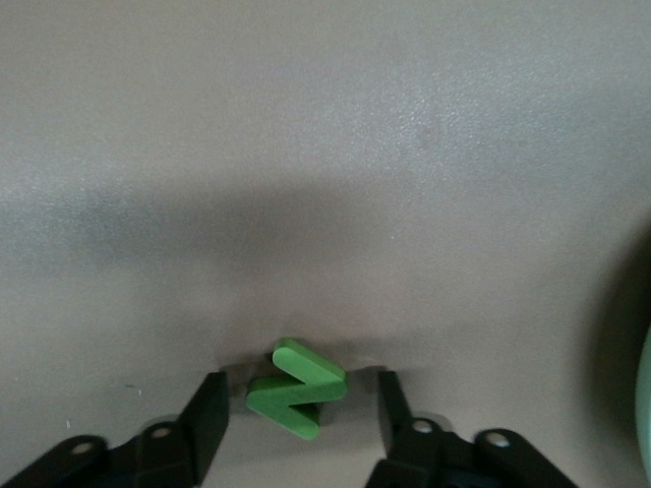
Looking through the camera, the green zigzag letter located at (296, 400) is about 15 cm away.
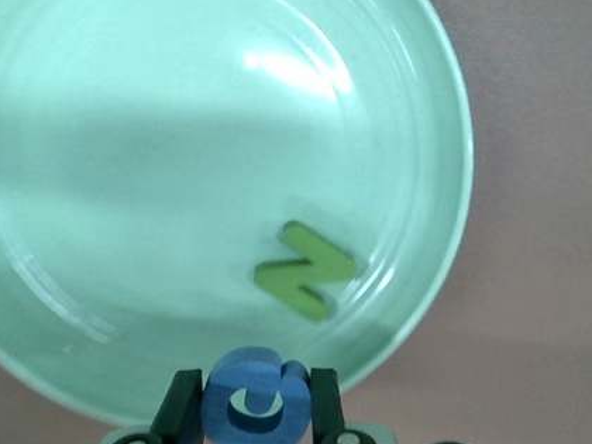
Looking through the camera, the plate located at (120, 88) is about 20 cm away.
